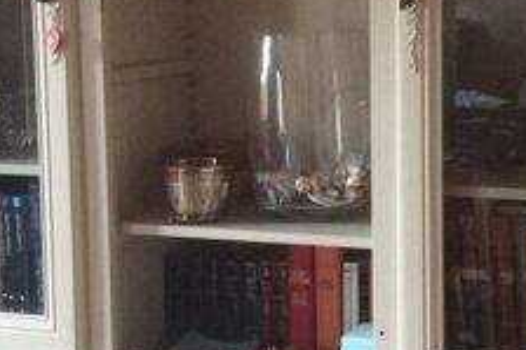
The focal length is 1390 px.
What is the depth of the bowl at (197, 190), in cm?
236.1
